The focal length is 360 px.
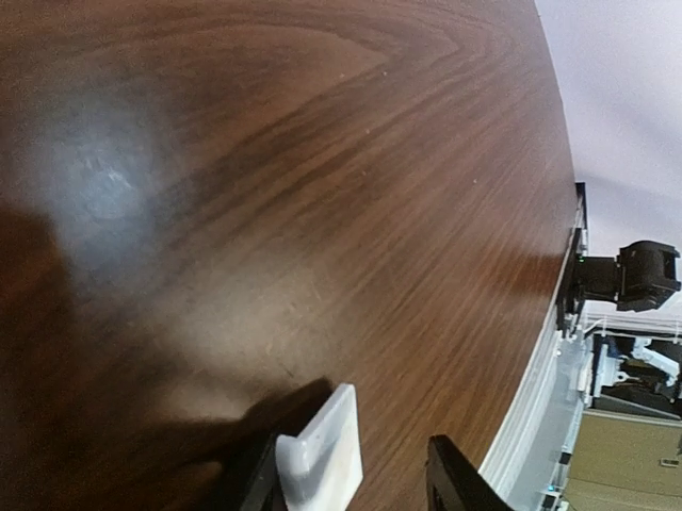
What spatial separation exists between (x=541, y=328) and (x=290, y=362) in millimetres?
316

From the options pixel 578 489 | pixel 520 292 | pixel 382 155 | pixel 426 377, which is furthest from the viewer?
pixel 578 489

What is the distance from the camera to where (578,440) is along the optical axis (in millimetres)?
2187

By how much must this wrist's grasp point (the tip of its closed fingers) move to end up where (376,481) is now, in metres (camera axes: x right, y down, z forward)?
(0.010, 0.039, 0.042)

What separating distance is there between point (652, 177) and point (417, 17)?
593 mm

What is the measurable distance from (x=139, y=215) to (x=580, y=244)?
1.860 ft

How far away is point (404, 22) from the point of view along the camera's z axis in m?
0.138

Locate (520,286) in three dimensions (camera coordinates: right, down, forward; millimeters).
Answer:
(134, 16, 261)

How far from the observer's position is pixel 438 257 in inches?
6.29

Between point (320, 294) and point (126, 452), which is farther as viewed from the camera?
point (320, 294)

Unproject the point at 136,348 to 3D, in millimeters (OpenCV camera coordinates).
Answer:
(-47, 18, 69)

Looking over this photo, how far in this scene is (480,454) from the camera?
22.6cm

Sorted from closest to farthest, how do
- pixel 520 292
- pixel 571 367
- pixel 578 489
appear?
pixel 520 292 < pixel 571 367 < pixel 578 489

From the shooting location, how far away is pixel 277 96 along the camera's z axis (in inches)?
3.66

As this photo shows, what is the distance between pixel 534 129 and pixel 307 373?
318 mm

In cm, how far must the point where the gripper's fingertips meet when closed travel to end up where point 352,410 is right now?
1.7

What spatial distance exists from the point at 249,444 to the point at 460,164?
0.159 m

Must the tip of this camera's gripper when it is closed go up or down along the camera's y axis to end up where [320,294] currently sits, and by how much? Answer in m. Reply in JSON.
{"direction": "up", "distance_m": 0.045}

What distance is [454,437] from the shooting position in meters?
0.187

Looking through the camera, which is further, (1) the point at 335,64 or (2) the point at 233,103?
(1) the point at 335,64

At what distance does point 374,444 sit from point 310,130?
0.118 metres

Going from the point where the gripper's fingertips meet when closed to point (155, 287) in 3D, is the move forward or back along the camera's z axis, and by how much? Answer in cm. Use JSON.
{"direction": "back", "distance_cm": 2.1}

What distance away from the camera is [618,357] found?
1.047 meters

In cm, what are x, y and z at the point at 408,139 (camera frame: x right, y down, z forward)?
(2.4, -5.2, 14.0)

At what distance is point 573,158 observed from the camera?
540mm

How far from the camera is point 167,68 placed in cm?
6.9

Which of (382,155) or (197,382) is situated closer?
(197,382)
